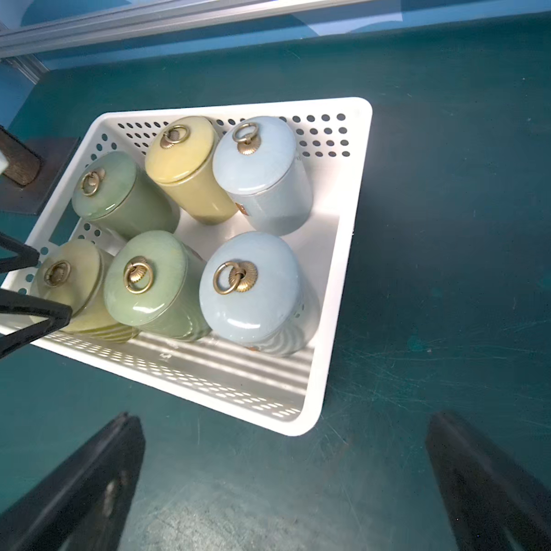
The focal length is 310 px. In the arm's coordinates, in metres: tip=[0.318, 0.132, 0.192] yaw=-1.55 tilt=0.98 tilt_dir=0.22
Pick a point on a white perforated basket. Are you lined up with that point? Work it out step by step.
White perforated basket: at (343, 267)
Where the gripper would land if lowered straight down: (343, 438)
Error right in the image: about 0.017 m
Error up in the image: about 0.103 m
Image right, in the arm's axes = (cos(yaw), sin(yaw)) = (cos(-1.55), sin(-1.55)) = (0.021, -1.000)
Image up, in the arm's axes = (-sin(yaw), cos(yaw)) = (1.000, 0.021)
Move = error right * image right + error up * image up = 0.017 * (0.021, -1.000) + 0.103 * (1.000, 0.021) = (0.103, -0.015) m
Goal = tip + move = (0.318, 0.132) + (0.103, -0.015) = (0.421, 0.117) m
Distance to move = sqrt(0.103^2 + (-0.015)^2) = 0.104 m
Lined up (within 0.02 m)? 0.104 >= 0.02, so no
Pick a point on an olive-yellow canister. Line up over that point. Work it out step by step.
Olive-yellow canister: at (67, 281)
Where the gripper would land if lowered straight down: (343, 438)
Error right in the image: about -0.227 m
Error up in the image: about 0.115 m
Image right, in the arm's axes = (cos(yaw), sin(yaw)) = (cos(-1.55), sin(-1.55)) = (0.021, -1.000)
Image up, in the arm's axes = (-sin(yaw), cos(yaw)) = (1.000, 0.021)
Move = error right * image right + error up * image up = -0.227 * (0.021, -1.000) + 0.115 * (1.000, 0.021) = (0.110, 0.229) m
Goal = tip + move = (0.318, 0.132) + (0.110, 0.229) = (0.428, 0.361) m
Distance to move = sqrt(0.110^2 + 0.229^2) = 0.254 m
Already lined up (within 0.02 m)? 0.254 >= 0.02, so no
